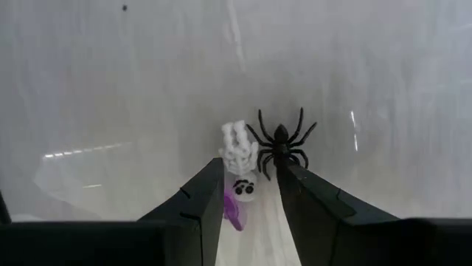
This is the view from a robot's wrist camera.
Left of the end effector or right of it, where's the purple trinket at (234, 210)?
Left.
wrist view, fingers at the black spider at (280, 142), up or down?
Up.
How far is it from the fingertips to the white skeleton at (239, 150)? Give it in m. A rough figure will do.
Around 0.02 meters.
